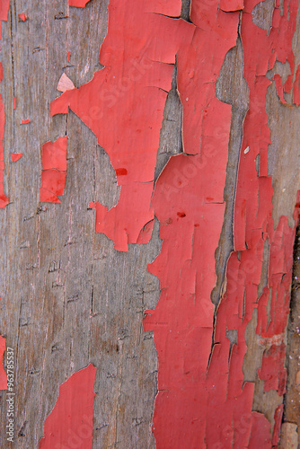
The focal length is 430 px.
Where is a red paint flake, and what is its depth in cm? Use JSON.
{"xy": [53, 170], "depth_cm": 20.5}
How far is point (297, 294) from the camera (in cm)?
24.8
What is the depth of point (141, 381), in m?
0.222
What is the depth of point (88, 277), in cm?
21.3
